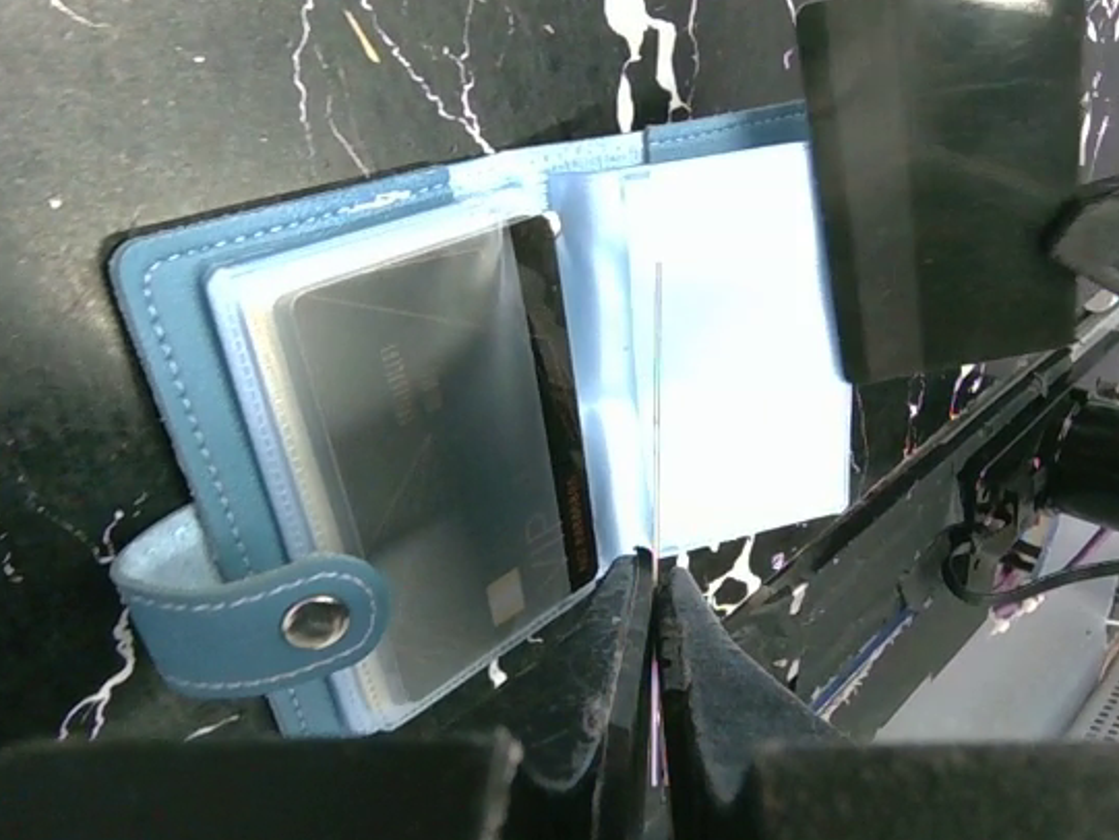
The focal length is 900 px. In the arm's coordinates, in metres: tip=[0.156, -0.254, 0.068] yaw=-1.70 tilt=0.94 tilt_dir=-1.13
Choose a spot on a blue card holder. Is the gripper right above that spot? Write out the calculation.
Blue card holder: at (294, 617)
Where the gripper would land: (477, 492)
Error right in the picture: about -0.047 m
Error up in the picture: about 0.002 m
Picture right, in the arm's axes = (cos(yaw), sin(yaw)) = (cos(-1.70), sin(-1.70)) = (-0.129, -0.992)
Picture up, in the arm's axes = (-sin(yaw), cos(yaw)) = (0.992, -0.129)
Move = error right * picture right + error up * picture up = -0.047 * (-0.129, -0.992) + 0.002 * (0.992, -0.129) = (0.008, 0.046) m
Goal = tip + move = (0.156, -0.254) + (0.008, 0.046) = (0.164, -0.208) m
Length of the move = sqrt(0.008^2 + 0.046^2) = 0.047 m
Lined up (within 0.02 m)? 0.047 >= 0.02, so no
